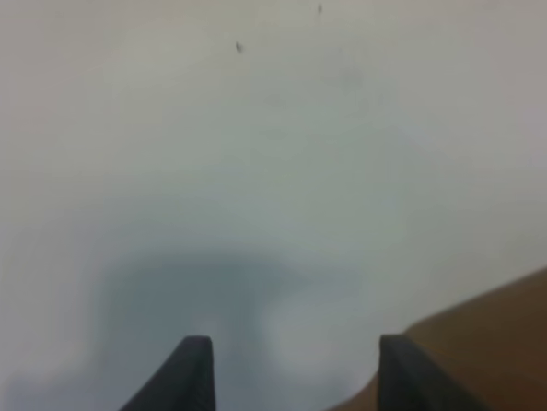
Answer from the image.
1. Distance of the spot at pixel (4, 347) from the lens?
0.34 metres
2. Do you think the spot at pixel (360, 357) or the spot at pixel (12, 103) is closer to the camera?
the spot at pixel (360, 357)
3. How far away from the viewer does the spot at pixel (173, 163) sit?
0.38 metres
4. How long would a straight line from the spot at pixel (30, 89) to the spot at pixel (360, 357) be?
0.29 metres
